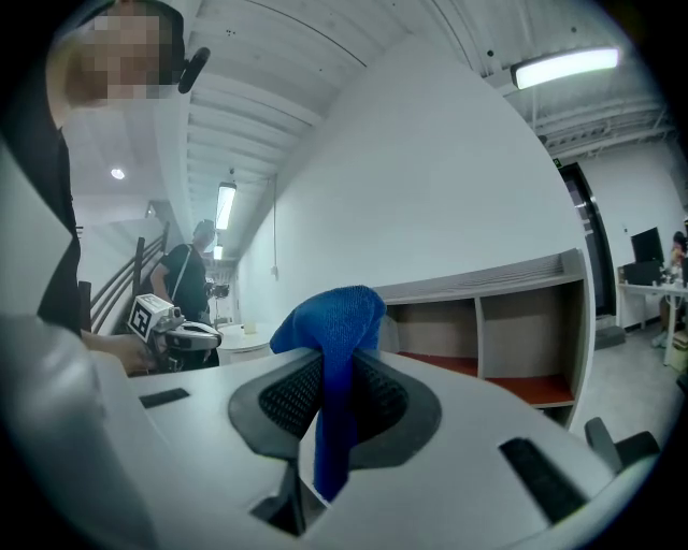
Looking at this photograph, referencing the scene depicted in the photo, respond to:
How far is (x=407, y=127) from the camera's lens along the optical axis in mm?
557

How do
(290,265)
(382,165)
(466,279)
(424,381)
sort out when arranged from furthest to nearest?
(290,265)
(382,165)
(466,279)
(424,381)

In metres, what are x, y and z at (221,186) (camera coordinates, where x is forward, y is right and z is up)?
(1.433, -1.310, 0.910)

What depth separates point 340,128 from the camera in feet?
2.995

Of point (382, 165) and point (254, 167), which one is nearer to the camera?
point (382, 165)

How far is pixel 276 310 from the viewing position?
1610 millimetres

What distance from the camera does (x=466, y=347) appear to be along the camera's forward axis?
0.404 metres

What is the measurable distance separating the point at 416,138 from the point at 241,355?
1.455 m

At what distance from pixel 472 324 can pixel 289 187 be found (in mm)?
1715

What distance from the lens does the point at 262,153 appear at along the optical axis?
1.517 m

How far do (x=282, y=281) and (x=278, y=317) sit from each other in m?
0.387

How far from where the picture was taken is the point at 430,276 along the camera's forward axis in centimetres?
51.3

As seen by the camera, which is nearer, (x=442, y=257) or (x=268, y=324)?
(x=442, y=257)

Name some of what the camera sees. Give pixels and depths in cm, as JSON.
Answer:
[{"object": "cloth", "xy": [335, 356], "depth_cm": 9.3}]

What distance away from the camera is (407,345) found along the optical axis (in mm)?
558

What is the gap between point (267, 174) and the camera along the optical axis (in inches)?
73.36

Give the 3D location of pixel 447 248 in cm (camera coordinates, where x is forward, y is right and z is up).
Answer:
(47.0, 34.6, 6.6)

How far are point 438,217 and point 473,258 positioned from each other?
0.593ft
